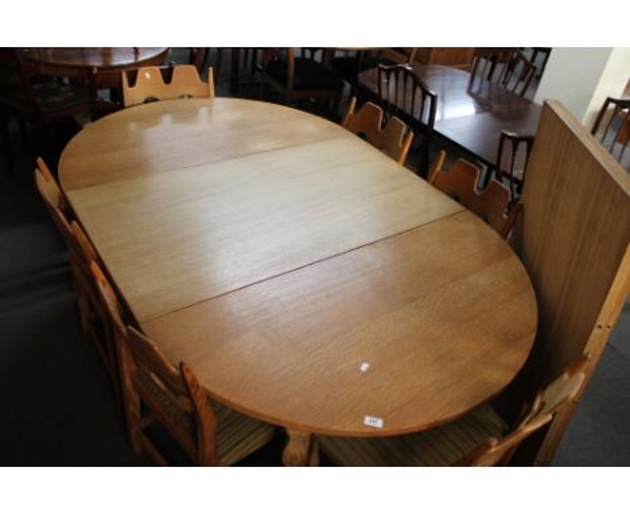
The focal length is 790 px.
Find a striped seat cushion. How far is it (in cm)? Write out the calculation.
Pixel: (417, 443)
Endpoints: (329, 456), (505, 429)
Size in pixels = sqrt((505 - 329)^2 + (456 - 429)^2) = 178 px
Physical size: about 42.6 cm
Depth = focal length * physical size / size in pixels = 790 * 42.6 / 178 = 189.1 cm
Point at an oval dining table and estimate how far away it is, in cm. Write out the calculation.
Pixel: (298, 268)
Endpoints: (63, 151), (512, 377)
Size in pixels = sqrt((512 - 63)^2 + (377 - 151)^2) = 503 px
Physical size: about 127.5 cm
Depth = focal length * physical size / size in pixels = 790 * 127.5 / 503 = 200.2 cm
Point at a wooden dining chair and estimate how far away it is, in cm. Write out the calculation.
Pixel: (461, 435)
Endpoints: (337, 464), (579, 389)
Size in pixels = sqrt((579 - 337)^2 + (464 - 389)^2) = 253 px
Physical size: about 60.2 cm
Depth = focal length * physical size / size in pixels = 790 * 60.2 / 253 = 188.0 cm
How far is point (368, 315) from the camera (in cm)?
187.1
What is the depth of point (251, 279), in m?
1.944
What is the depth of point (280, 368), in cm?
172.3
